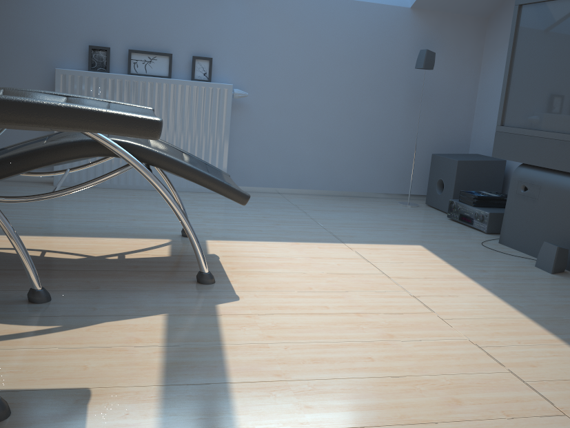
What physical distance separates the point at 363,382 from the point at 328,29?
135 inches

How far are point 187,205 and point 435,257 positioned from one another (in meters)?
1.66

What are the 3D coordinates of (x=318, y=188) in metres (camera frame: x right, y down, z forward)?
(0.26, -0.20, 4.84)

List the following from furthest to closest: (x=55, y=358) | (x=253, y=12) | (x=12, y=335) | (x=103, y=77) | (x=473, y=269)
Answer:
(x=253, y=12) → (x=103, y=77) → (x=473, y=269) → (x=12, y=335) → (x=55, y=358)

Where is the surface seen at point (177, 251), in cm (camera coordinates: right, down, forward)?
(-50, 18, 287)

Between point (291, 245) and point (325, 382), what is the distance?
1516 millimetres

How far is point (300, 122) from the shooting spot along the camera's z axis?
4.70 metres

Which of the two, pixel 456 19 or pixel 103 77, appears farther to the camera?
pixel 456 19

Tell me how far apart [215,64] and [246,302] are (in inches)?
103

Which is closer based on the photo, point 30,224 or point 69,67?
point 30,224

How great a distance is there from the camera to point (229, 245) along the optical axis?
3.08 metres

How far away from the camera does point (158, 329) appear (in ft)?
6.43

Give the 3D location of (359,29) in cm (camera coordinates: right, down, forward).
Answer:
(57, -141, 465)

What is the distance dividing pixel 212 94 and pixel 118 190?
37.3 inches

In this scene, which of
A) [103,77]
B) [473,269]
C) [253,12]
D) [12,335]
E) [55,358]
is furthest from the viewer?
[253,12]

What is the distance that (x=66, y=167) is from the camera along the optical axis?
13.9 feet

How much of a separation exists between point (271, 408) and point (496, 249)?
7.68ft

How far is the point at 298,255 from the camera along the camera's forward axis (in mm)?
2996

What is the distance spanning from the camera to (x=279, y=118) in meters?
4.65

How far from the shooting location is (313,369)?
177cm

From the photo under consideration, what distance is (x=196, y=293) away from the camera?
2325 mm

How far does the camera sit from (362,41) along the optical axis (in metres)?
4.68

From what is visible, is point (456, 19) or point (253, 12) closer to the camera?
point (253, 12)
